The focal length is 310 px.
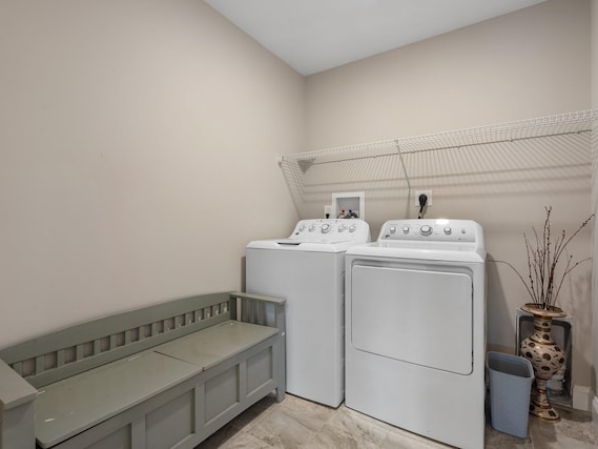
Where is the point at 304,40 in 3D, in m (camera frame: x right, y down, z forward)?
(0.04, -1.43, 2.41)

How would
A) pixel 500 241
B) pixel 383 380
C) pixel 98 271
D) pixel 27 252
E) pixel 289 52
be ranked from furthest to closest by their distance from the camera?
pixel 289 52 > pixel 500 241 > pixel 383 380 > pixel 98 271 > pixel 27 252

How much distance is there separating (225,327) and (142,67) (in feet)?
5.13

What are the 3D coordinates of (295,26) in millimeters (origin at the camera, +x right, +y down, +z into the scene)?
(-25, -1432, 2238)

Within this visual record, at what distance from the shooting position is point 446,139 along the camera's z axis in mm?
2295

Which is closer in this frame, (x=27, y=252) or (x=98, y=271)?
(x=27, y=252)

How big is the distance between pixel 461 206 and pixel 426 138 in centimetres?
56

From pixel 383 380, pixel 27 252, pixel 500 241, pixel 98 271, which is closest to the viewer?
pixel 27 252

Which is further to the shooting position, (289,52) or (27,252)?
(289,52)

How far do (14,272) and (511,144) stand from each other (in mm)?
2793

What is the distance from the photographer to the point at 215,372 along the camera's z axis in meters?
1.45

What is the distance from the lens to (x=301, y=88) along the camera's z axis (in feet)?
9.77

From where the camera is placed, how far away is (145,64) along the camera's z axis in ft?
5.32

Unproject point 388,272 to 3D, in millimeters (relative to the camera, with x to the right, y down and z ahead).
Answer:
(486, 264, 1703)

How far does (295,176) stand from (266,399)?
6.04ft

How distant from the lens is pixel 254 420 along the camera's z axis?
1.74 meters

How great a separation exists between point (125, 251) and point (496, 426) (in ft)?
7.12

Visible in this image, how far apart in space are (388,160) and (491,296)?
1.24 m

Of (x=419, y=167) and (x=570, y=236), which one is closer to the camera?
(x=570, y=236)

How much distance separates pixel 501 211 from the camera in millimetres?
2134

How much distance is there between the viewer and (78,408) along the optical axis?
1.05m

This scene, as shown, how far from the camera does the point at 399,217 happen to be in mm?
2492

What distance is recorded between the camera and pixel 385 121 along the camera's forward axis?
101 inches
